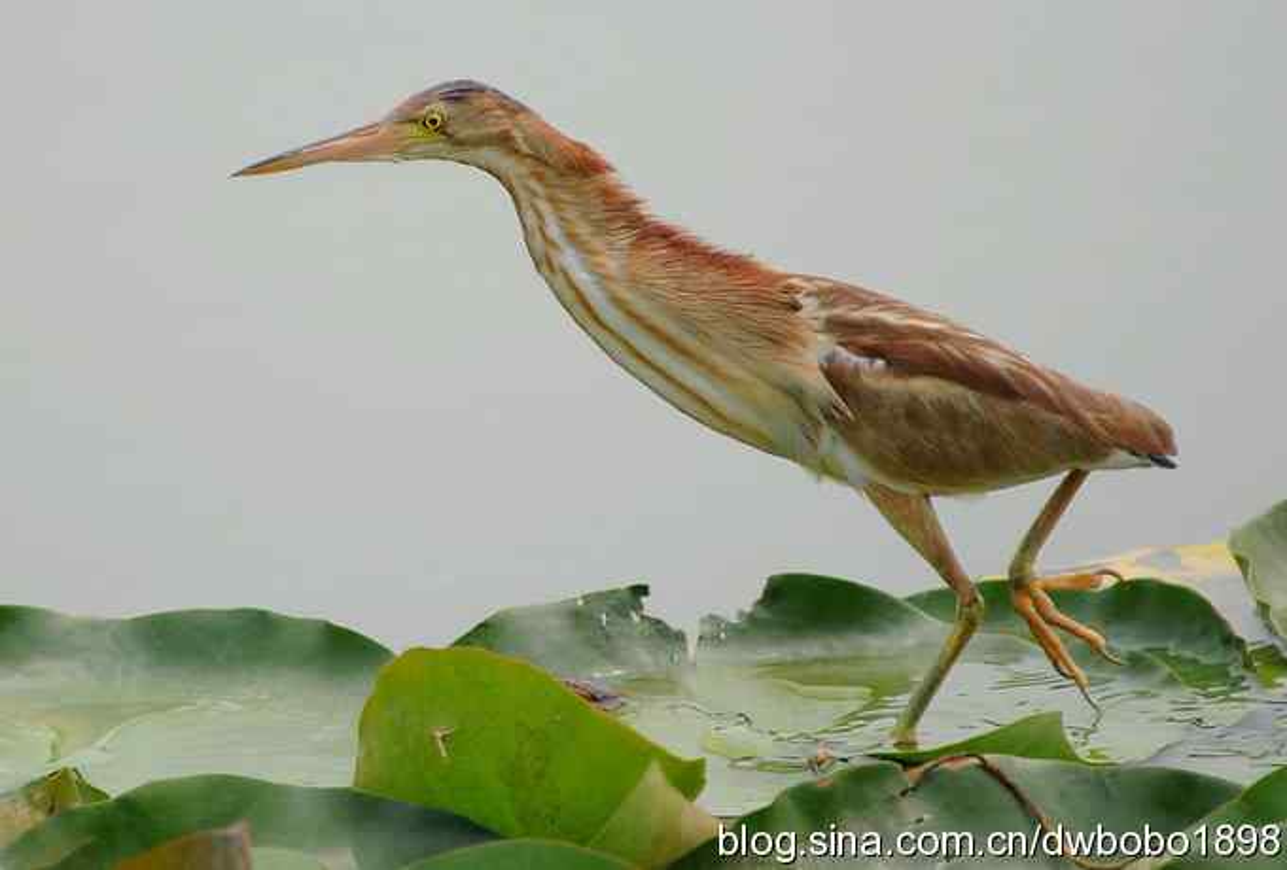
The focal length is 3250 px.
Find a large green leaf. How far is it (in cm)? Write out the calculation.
Position in the image: (869, 672)
Endpoints: (466, 638), (1267, 689)
Span in pixels = √((1267 − 466)² + (689 − 638)²) = 803 px
True span ≈ 27.0 cm
Distance from the camera = focal length × true span / span in pixels = 3250 × 27.0 / 803 = 109.3 cm
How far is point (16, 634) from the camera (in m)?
1.08
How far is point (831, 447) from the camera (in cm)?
104.1
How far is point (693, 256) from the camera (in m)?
1.05
